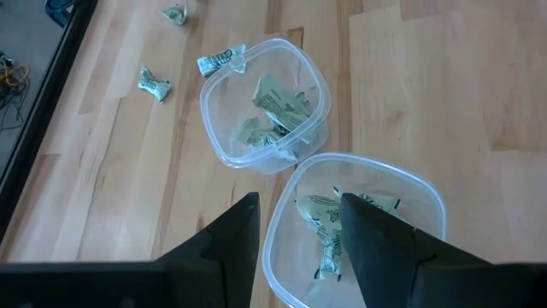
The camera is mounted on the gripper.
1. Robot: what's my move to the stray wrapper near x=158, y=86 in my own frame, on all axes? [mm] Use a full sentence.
For the tool tip to get to the stray wrapper near x=158, y=86, move it 140 millimeters to the left, 24 millimeters up and 215 millimeters forward.
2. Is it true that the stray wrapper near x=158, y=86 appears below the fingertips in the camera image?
No.
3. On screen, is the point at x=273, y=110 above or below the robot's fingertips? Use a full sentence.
In the 2D image, the point at x=273, y=110 is above the robot's fingertips.
